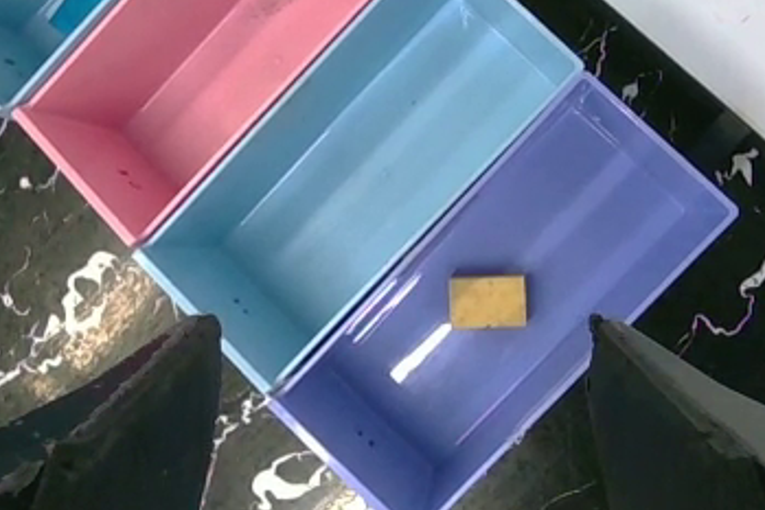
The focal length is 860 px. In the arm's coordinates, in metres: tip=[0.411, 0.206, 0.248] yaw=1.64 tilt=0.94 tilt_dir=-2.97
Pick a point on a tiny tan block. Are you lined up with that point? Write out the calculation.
Tiny tan block: pixel (483, 303)
Where the gripper would land if lowered straight down: (477, 301)
Error right in the picture: about 0.003 m
Error up in the picture: about 0.000 m
Picture right, in the arm's axes = (cos(yaw), sin(yaw)) = (cos(1.64), sin(1.64)) = (-0.069, 0.998)
Picture up, in the arm's axes = (-sin(yaw), cos(yaw)) = (-0.998, -0.069)
Move = error right * picture right + error up * picture up = 0.003 * (-0.069, 0.998) + 0.000 * (-0.998, -0.069) = (0.000, 0.003) m
Target = tip + move = (0.411, 0.206) + (0.000, 0.003) = (0.411, 0.209) m
Distance to move = sqrt(0.000^2 + 0.003^2) = 0.003 m
Lined up (within 0.02 m)? 0.003 < 0.02, so yes
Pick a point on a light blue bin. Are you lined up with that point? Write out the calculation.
Light blue bin: pixel (446, 68)
Where the gripper would land if lowered straight down: (477, 301)
Error right in the picture: about -0.012 m
Error up in the picture: about 0.103 m
Picture right, in the arm's axes = (cos(yaw), sin(yaw)) = (cos(1.64), sin(1.64)) = (-0.069, 0.998)
Picture up, in the arm's axes = (-sin(yaw), cos(yaw)) = (-0.998, -0.069)
Move = error right * picture right + error up * picture up = -0.012 * (-0.069, 0.998) + 0.103 * (-0.998, -0.069) = (-0.102, -0.019) m
Target = tip + move = (0.411, 0.206) + (-0.102, -0.019) = (0.309, 0.187) m
Distance to move = sqrt((-0.102)^2 + (-0.019)^2) = 0.104 m
Lined up (within 0.02 m)? 0.104 >= 0.02, so no
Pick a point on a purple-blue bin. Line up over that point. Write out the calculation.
Purple-blue bin: pixel (410, 403)
Where the gripper would land if lowered straight down: (477, 301)
Error right in the picture: about -0.030 m
Error up in the picture: about -0.045 m
Picture right, in the arm's axes = (cos(yaw), sin(yaw)) = (cos(1.64), sin(1.64)) = (-0.069, 0.998)
Picture up, in the arm's axes = (-sin(yaw), cos(yaw)) = (-0.998, -0.069)
Move = error right * picture right + error up * picture up = -0.030 * (-0.069, 0.998) + (-0.045) * (-0.998, -0.069) = (0.047, -0.027) m
Target = tip + move = (0.411, 0.206) + (0.047, -0.027) = (0.458, 0.179) m
Distance to move = sqrt(0.047^2 + (-0.027)^2) = 0.054 m
Lined up already (within 0.02 m)? 0.054 >= 0.02, so no
